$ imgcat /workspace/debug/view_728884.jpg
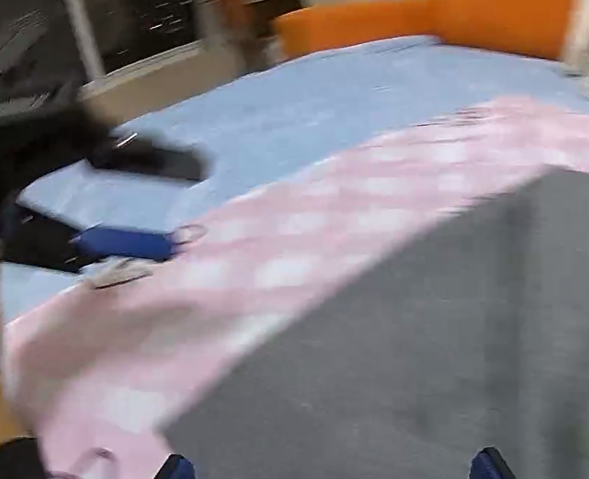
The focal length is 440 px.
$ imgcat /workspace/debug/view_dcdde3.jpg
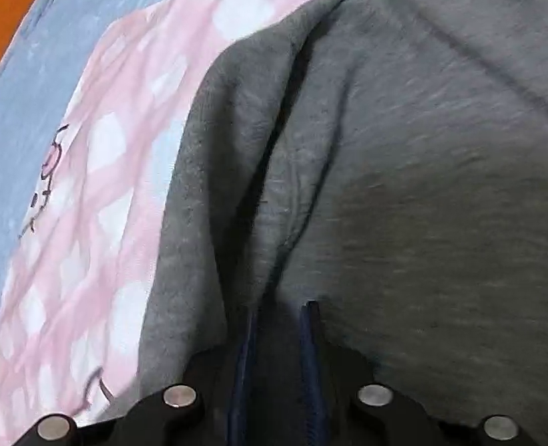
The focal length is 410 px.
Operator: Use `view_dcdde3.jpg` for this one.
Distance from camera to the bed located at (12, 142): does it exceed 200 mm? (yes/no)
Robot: Yes.
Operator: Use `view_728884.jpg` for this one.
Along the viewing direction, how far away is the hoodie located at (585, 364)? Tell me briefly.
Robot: Approximately 184 mm.
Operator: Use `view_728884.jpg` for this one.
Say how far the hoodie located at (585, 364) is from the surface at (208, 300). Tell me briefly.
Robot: That's roughly 263 mm.
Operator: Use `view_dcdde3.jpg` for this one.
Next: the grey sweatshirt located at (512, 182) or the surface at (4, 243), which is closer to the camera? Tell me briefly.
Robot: The closer one is the grey sweatshirt located at (512, 182).
